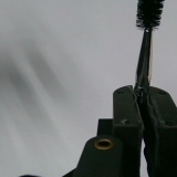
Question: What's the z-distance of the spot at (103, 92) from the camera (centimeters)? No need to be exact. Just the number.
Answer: 31

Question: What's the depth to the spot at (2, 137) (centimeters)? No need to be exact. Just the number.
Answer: 31

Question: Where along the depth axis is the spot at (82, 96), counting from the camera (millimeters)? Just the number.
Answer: 315

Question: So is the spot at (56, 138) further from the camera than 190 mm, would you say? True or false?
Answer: true

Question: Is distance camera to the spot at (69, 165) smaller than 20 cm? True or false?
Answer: false

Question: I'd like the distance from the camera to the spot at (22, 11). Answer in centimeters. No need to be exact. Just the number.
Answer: 48

